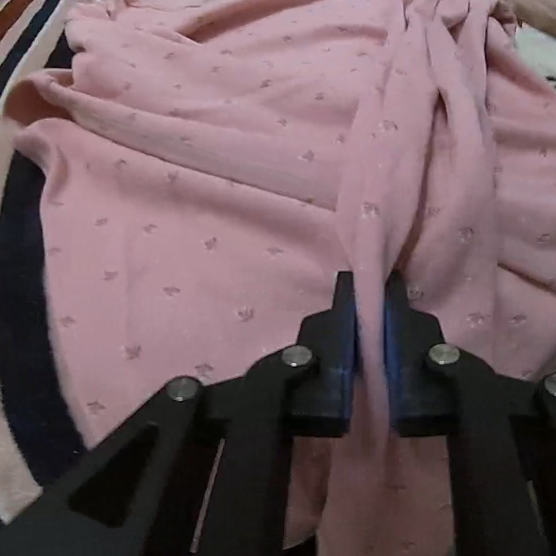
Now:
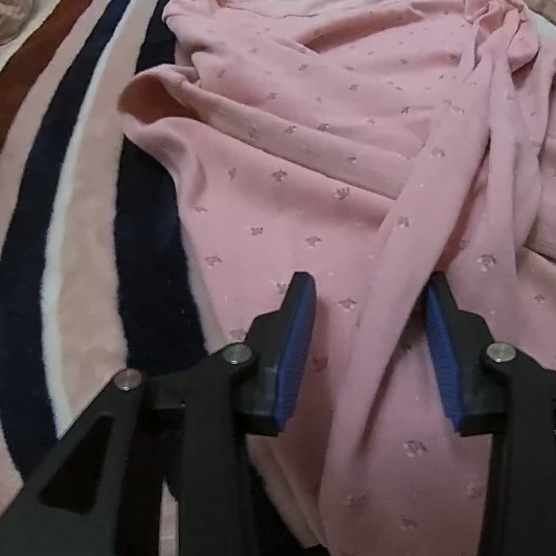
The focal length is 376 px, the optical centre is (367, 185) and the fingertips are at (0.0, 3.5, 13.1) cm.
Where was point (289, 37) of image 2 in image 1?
[170, 28]
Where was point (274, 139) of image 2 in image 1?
[121, 130]
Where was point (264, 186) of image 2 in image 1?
[111, 179]
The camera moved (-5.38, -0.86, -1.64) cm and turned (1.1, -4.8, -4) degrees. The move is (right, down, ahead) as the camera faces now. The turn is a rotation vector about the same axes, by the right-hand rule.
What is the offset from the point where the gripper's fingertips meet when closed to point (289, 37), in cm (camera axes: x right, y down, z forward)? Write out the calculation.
Same point in image 1: (170, 28)
Lens distortion: too large to triangulate
Estimated depth ≈ 24.4 cm
Right of the camera ≈ -5.5 cm
Down from the camera ≈ -10.3 cm
Offset = (right, down, depth) - fingertips = (-5.5, -10.3, 24.4) - (0.0, 3.5, 13.1) = (-5.5, -13.8, 11.3) cm
Between the fingers? no
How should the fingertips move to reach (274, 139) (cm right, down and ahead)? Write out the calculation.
Same point in image 1: (121, 130)
Lens distortion: too large to triangulate
Estimated depth ≈ 16.5 cm
Right of the camera = (x - centre x) × depth / focal length = (274 - 367) × 16.5 / 376 = -4.1 cm
Down from the camera = (y - centre y) × depth / focal length = (139 - 185) × 16.5 / 376 = -2.0 cm
Offset = (right, down, depth) - fingertips = (-4.1, -2.0, 16.5) - (0.0, 3.5, 13.1) = (-4.1, -5.5, 3.4) cm
Between the fingers? no
